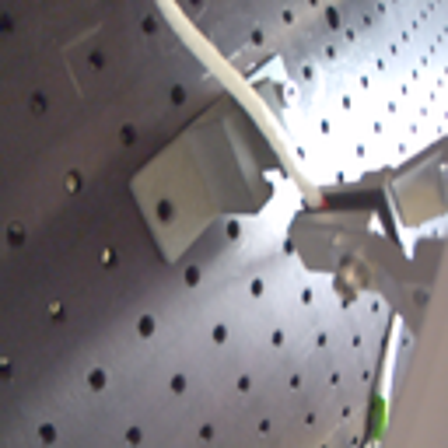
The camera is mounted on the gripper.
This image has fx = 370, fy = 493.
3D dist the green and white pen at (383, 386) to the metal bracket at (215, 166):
179 mm.
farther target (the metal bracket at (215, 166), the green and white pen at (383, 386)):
The green and white pen.
